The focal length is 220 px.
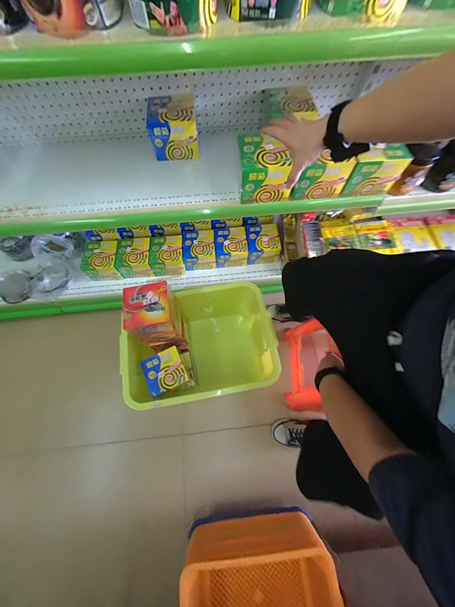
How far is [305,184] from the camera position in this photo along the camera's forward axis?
1.927 feet

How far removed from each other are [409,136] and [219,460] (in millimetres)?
1132

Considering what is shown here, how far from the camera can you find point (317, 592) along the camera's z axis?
1.898 ft

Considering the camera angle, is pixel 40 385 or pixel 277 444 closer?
pixel 277 444

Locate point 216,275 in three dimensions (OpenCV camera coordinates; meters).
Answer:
(-0.051, -0.124, 0.996)

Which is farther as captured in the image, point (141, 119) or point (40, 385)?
point (40, 385)

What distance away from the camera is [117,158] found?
2.669 feet

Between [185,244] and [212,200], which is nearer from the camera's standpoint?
[212,200]

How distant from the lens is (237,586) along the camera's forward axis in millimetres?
619

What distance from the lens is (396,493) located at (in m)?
0.242

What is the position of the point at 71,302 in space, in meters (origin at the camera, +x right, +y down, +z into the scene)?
(-0.673, -0.006, 0.959)

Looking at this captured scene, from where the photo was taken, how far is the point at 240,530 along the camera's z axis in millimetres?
637

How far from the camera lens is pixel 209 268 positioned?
3.266 feet

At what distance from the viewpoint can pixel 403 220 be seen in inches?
40.75

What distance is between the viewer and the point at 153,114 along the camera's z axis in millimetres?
626

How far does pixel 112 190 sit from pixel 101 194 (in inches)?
1.93

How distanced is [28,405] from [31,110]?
56.80 inches

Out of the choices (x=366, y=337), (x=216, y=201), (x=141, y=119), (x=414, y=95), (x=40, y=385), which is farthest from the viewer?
(x=40, y=385)

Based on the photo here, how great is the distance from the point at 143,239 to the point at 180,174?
0.992 feet

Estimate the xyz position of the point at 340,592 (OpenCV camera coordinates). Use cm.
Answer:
(26.8, 68.1, 52.6)

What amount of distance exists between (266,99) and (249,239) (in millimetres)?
442

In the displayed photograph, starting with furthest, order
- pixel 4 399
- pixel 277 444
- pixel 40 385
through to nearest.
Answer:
pixel 40 385 > pixel 4 399 > pixel 277 444

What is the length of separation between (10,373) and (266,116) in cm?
190.2
